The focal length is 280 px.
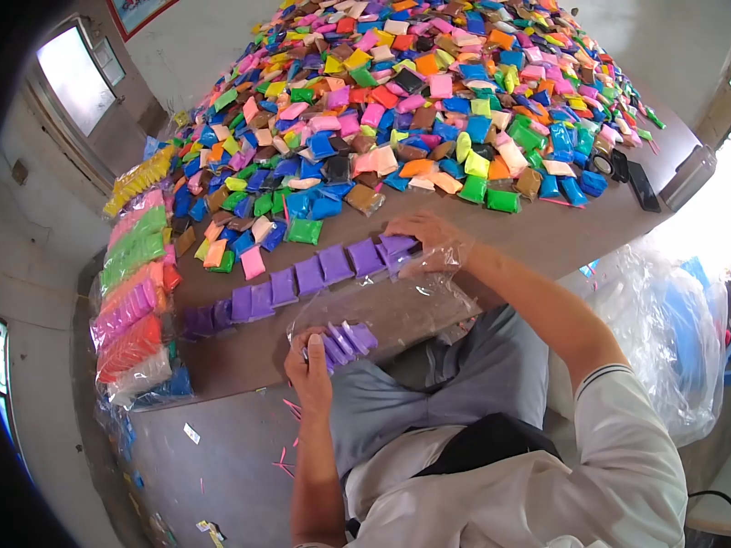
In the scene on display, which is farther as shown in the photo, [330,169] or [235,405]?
[235,405]

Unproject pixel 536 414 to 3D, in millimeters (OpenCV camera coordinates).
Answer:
(303, 264, 397)

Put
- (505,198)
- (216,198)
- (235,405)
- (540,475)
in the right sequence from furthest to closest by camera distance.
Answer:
1. (235,405)
2. (216,198)
3. (505,198)
4. (540,475)

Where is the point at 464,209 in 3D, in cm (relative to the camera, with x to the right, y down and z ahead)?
(18.1, -12.2, 49.0)

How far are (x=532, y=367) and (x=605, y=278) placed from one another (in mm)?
999

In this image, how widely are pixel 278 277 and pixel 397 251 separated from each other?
21.6 cm

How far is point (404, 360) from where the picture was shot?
1.00m

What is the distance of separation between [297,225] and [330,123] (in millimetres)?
234

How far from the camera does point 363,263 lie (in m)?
0.47

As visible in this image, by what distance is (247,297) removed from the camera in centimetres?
48.9

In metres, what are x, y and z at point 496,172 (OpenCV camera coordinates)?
(0.257, -0.204, 0.489)

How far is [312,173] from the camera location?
530 millimetres

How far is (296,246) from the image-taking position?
523 mm

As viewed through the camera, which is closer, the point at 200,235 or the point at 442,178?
the point at 442,178

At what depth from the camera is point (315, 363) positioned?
1.190 feet

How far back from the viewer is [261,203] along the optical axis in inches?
21.42

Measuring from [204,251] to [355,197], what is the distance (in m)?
0.36

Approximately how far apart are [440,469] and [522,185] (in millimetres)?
517

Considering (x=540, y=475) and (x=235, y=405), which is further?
(x=235, y=405)

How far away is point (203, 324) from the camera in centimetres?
48.0

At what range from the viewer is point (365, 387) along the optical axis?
1.748 feet

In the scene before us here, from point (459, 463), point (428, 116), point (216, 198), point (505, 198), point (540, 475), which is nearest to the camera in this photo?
point (540, 475)

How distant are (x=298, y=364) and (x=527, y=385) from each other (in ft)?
1.28
